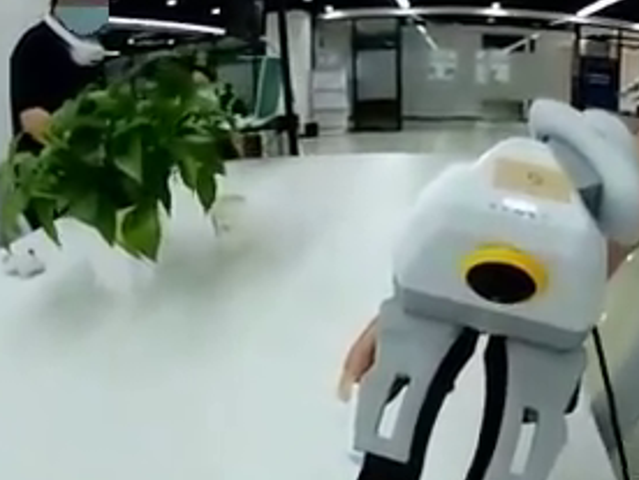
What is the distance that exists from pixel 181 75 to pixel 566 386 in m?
0.672

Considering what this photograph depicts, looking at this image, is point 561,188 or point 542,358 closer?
point 561,188

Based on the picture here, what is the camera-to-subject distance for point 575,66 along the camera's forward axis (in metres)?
4.907

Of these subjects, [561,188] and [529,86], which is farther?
[529,86]

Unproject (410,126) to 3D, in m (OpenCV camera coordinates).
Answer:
(1.003, -1.300, 5.359)

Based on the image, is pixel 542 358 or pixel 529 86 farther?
pixel 529 86

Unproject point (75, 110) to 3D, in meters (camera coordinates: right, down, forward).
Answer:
(-0.372, -0.198, 0.649)

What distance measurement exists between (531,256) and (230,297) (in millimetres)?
554

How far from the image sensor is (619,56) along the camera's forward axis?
188.27 inches

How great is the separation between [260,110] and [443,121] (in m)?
3.912

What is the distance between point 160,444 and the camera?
38.0cm

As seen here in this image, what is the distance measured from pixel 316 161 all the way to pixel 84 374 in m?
1.312

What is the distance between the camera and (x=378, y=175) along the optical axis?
141.4 cm

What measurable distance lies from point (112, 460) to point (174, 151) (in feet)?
1.364

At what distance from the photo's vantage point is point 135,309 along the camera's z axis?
2.117 feet

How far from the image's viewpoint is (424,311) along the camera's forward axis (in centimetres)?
18.4

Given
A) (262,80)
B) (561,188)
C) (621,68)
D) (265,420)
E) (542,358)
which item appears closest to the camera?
(561,188)

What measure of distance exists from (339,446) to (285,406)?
74mm

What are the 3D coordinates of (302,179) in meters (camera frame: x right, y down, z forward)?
(-0.053, -0.177, 1.427)

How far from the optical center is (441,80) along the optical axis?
17.412 feet

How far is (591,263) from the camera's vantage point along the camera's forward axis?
0.465ft

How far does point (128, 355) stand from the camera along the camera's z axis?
528 mm

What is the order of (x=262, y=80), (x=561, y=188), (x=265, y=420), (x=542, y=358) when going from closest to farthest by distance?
(x=561, y=188), (x=542, y=358), (x=265, y=420), (x=262, y=80)
